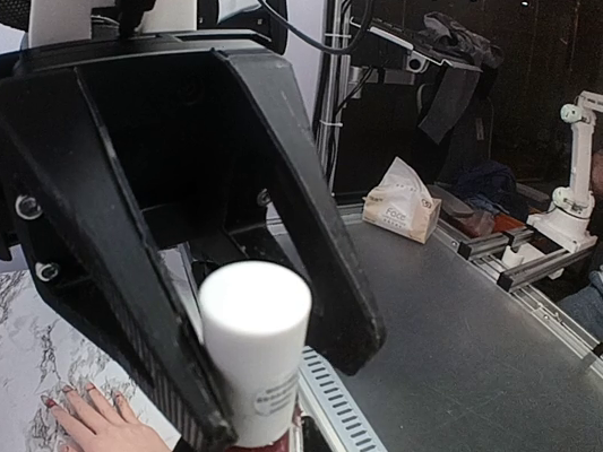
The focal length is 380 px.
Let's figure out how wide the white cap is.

About 1.3 cm

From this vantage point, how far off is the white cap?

About 4.9 cm

